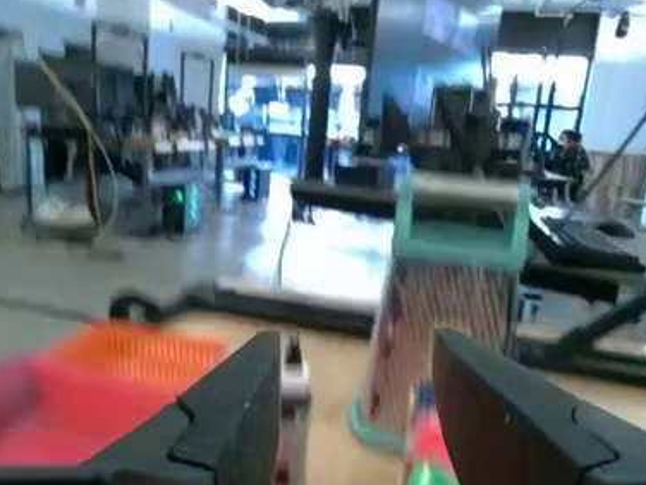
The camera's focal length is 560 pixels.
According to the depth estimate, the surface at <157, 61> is 5.16 metres from the camera.
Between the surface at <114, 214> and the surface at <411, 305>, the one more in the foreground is the surface at <411, 305>.
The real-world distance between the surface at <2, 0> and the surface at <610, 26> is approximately 5.29 metres.
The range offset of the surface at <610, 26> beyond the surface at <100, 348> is 4.27 metres.
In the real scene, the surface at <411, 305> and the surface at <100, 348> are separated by 0.32 metres, point to point.
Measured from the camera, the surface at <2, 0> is 4.80 metres away.
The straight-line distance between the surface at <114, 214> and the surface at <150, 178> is 0.43 metres.
